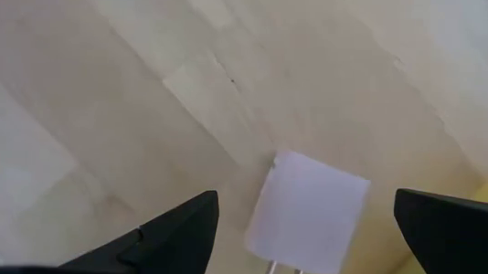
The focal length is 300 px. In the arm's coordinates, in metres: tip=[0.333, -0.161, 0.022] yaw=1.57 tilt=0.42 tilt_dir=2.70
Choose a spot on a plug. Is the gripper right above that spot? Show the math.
Plug: at (307, 214)
Where the gripper would land: (290, 192)
Error right in the picture ≈ 0.009 m
Error up in the picture ≈ -0.011 m
Picture right, in the arm's axes = (cos(yaw), sin(yaw)) = (cos(1.57), sin(1.57)) = (0.001, 1.000)
Picture up, in the arm's axes = (-sin(yaw), cos(yaw)) = (-1.000, 0.001)
Move = error right * picture right + error up * picture up = 0.009 * (0.001, 1.000) + (-0.011) * (-1.000, 0.001) = (0.011, 0.009) m
Goal = tip + move = (0.333, -0.161) + (0.011, 0.009) = (0.344, -0.152) m
Length of the move = sqrt(0.011^2 + 0.009^2) = 0.014 m
Lined up (within 0.02 m)? 0.014 < 0.02, so yes
